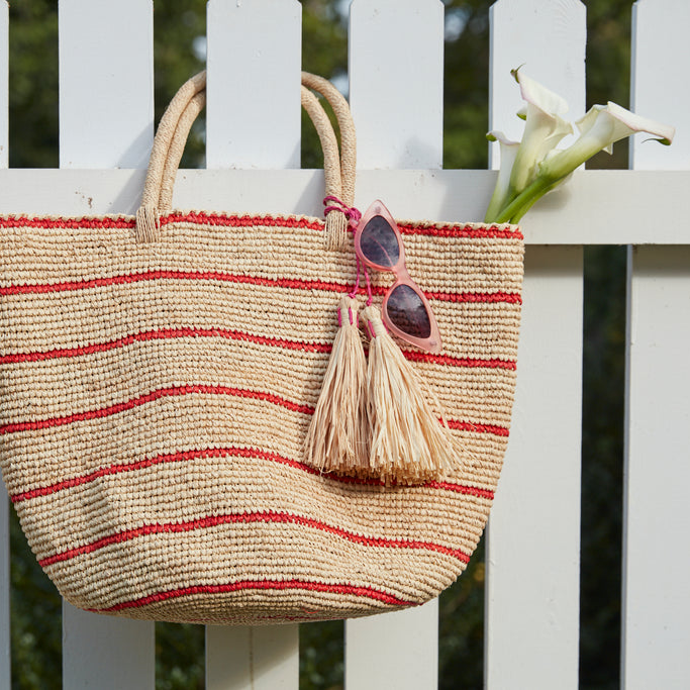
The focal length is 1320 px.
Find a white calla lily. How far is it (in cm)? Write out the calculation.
Pixel: (544, 141)
Edges: (485, 212), (624, 109)
Apparent size = √((624 - 485)² + (212 - 109)²) = 173 px
Actual size ≈ 16.0 cm
Distance = focal length · actual size / apparent size = 1320 · 16.0 / 173 = 122.1 cm
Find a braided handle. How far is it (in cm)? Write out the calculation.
Pixel: (189, 115)
Edges: (150, 163), (354, 143)
Apparent size = √((354 - 150)² + (163 - 143)²) = 205 px
Actual size ≈ 19.2 cm
Distance = focal length · actual size / apparent size = 1320 · 19.2 / 205 = 123.6 cm
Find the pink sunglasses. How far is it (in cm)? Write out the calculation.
Pixel: (405, 289)
Edges: (367, 207), (426, 351)
Apparent size = √((426 - 367)² + (351 - 207)²) = 156 px
Actual size ≈ 14.0 cm
Distance = focal length · actual size / apparent size = 1320 · 14.0 / 156 = 118.5 cm
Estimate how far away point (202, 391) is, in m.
1.146
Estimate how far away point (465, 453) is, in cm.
120.4
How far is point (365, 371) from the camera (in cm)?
115.7
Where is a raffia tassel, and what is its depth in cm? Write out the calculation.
Pixel: (341, 403)
Edges: (335, 472), (350, 298)
Apparent size = √((350 - 335)² + (472 - 298)²) = 175 px
Actual size ≈ 15.3 cm
Distance = focal length · actual size / apparent size = 1320 · 15.3 / 175 = 115.4 cm
